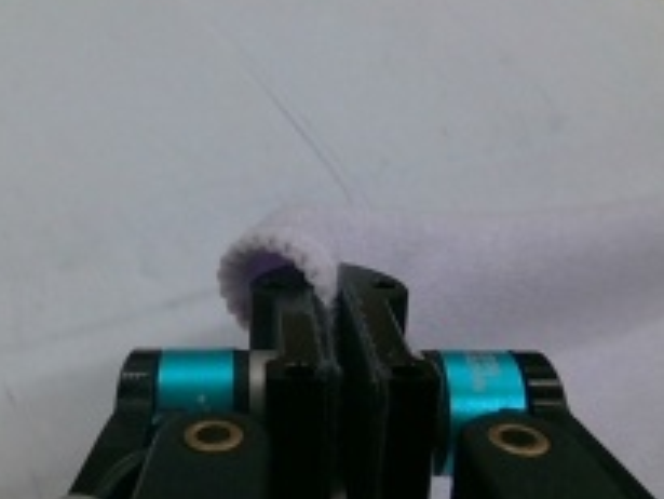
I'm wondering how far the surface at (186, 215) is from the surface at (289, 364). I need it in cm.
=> around 12.2 centimetres
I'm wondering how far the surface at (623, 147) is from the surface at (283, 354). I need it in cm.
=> around 26.6 centimetres
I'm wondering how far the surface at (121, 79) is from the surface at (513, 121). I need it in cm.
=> around 15.7 centimetres
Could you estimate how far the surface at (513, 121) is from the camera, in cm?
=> around 29.7 centimetres
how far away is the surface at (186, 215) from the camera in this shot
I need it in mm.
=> around 197 millimetres
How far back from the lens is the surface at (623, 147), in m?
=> around 0.313 metres
